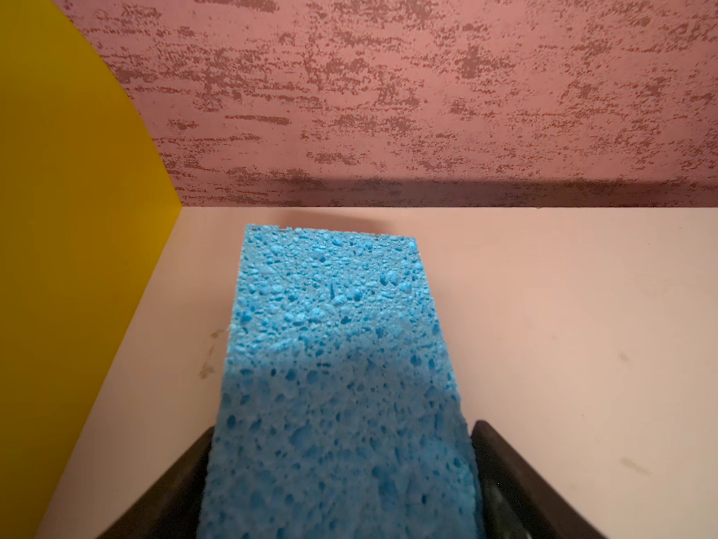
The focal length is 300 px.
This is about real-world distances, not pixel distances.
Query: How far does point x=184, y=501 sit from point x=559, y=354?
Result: 13.8 cm
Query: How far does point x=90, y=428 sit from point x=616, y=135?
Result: 46.2 cm
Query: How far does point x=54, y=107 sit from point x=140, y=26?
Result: 23.0 cm
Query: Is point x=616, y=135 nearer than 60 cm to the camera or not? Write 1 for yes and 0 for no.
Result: 1
